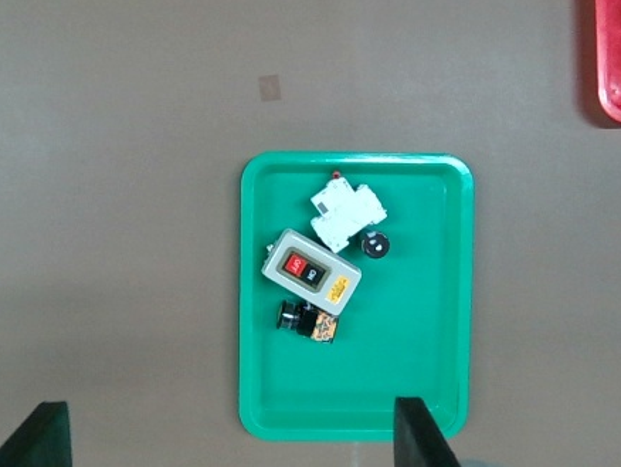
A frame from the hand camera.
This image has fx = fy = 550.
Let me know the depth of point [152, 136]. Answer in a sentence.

Point [152, 136] is at a depth of 62.5 centimetres.

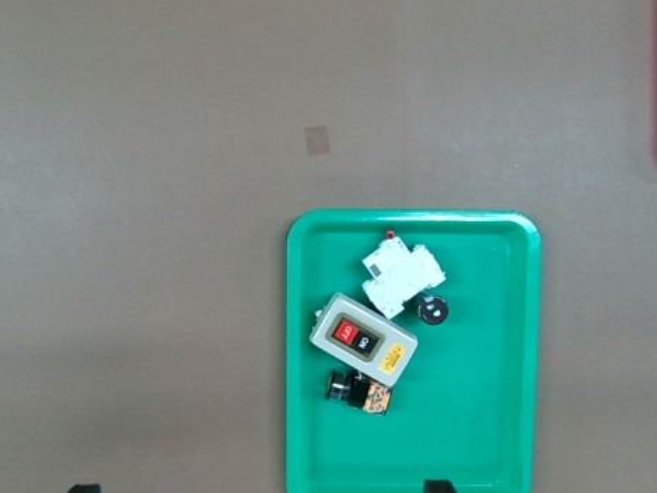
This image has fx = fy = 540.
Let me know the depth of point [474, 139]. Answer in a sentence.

Point [474, 139] is at a depth of 59.7 centimetres.

